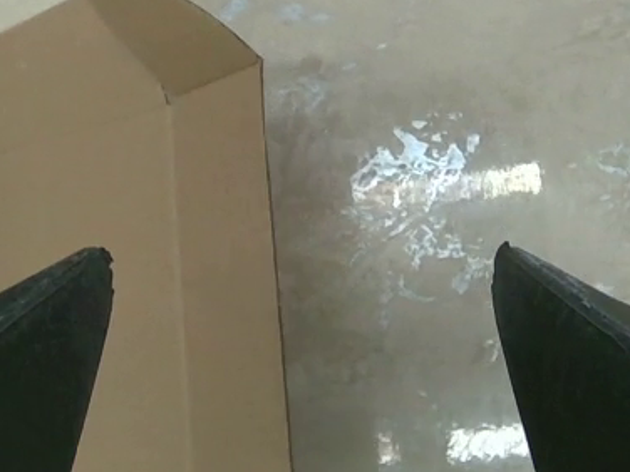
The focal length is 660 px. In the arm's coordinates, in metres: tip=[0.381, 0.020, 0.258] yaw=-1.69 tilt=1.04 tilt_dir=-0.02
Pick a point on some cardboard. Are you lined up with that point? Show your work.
Cardboard: at (111, 126)
Going straight down, the gripper lands at: (371, 271)
Gap right in the image ≈ -0.096 m
Gap up in the image ≈ 0.057 m
Image right, in the arm's axes = (cos(yaw), sin(yaw)) = (cos(-1.69), sin(-1.69)) = (-0.119, -0.993)
Image up, in the arm's axes = (-sin(yaw), cos(yaw)) = (0.993, -0.119)
Move = gap right · image right + gap up · image up = -0.096 · (-0.119, -0.993) + 0.057 · (0.993, -0.119) = (0.068, 0.089) m
Target = tip + move = (0.381, 0.020) + (0.068, 0.089) = (0.449, 0.109) m
Length of the move = √(0.068² + 0.089²) = 0.112 m
Lined up (within 0.02 m)? 0.112 ≥ 0.02, so no
